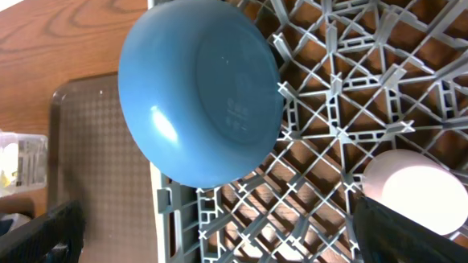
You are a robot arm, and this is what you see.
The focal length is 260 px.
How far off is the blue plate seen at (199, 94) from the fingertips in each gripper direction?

To get to the blue plate seen at (199, 94): 1.8 centimetres left, 0.7 centimetres up and 12.8 centimetres forward.

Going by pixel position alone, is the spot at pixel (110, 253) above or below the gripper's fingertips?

The spot at pixel (110, 253) appears below the gripper's fingertips in the picture.

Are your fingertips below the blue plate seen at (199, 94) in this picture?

Yes.

